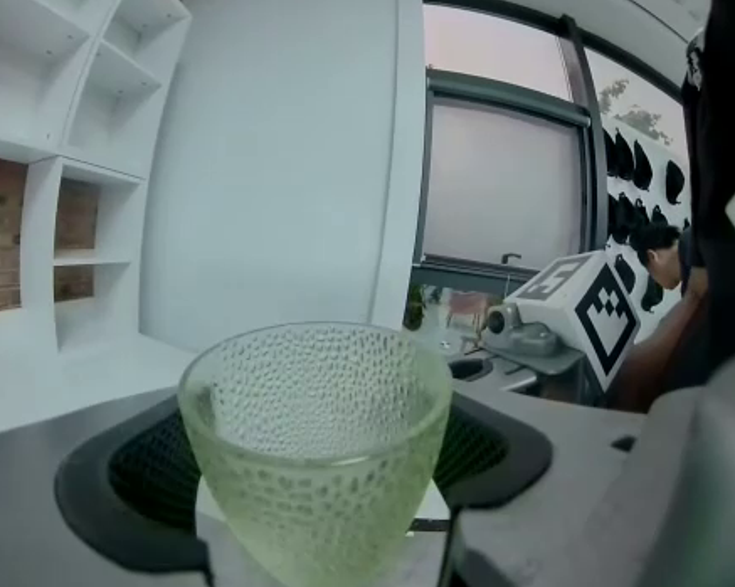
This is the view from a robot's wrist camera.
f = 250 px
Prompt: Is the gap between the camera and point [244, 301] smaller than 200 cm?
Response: Yep

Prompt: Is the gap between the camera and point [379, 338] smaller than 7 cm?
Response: Nope

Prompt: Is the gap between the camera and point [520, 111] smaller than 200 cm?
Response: Yep

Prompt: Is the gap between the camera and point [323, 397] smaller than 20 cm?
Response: Yep

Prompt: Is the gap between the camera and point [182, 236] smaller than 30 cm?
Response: Nope

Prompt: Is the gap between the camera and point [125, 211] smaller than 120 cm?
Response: Yep

